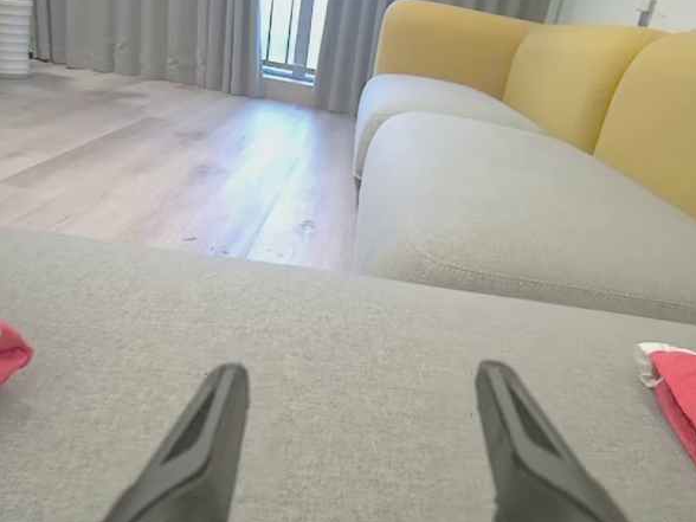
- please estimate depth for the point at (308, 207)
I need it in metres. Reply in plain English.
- The point at (308, 207) sits about 1.869 meters away.
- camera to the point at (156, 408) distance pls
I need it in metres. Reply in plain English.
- Depth: 0.259 meters.
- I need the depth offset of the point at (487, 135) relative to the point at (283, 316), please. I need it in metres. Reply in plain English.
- Just about 0.964 meters.
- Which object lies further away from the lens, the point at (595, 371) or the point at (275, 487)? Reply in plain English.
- The more distant is the point at (595, 371).
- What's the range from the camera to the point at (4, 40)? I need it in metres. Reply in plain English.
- Maybe 2.904 meters.
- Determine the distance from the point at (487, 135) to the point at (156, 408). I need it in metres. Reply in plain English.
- About 1.190 meters apart.
